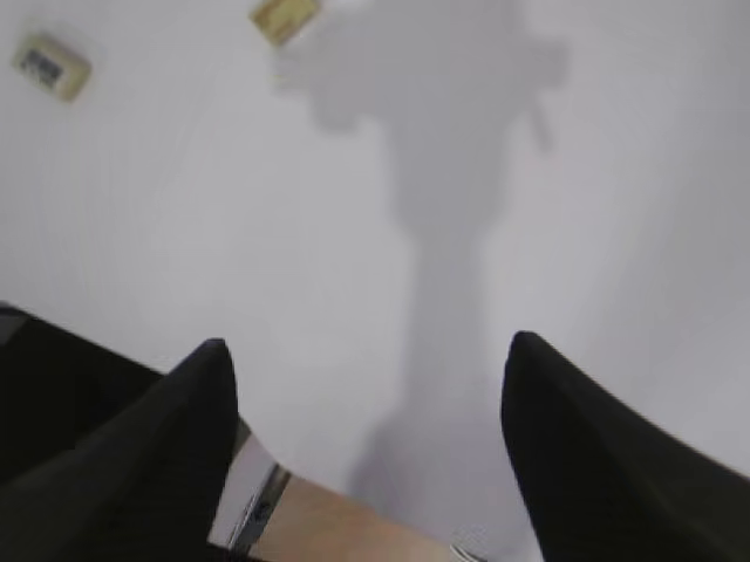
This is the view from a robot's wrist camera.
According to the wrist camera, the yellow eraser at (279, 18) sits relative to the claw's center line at 6.3 centimeters up.
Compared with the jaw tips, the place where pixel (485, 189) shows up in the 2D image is higher.
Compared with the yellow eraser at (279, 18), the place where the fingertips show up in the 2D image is lower.
